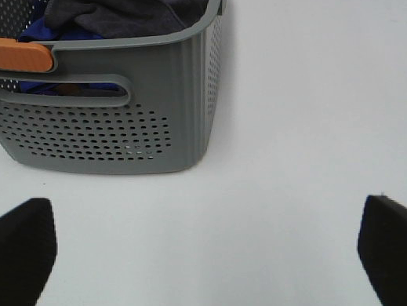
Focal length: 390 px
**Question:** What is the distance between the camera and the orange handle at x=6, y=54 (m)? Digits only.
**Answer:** 0.286

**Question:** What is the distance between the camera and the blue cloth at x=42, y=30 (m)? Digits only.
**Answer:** 0.491

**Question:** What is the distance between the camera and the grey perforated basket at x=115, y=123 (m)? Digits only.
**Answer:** 0.359

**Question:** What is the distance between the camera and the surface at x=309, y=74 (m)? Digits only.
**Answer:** 0.533

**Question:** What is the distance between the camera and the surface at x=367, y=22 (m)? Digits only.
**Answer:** 0.603

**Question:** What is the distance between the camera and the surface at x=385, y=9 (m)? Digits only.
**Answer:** 0.625

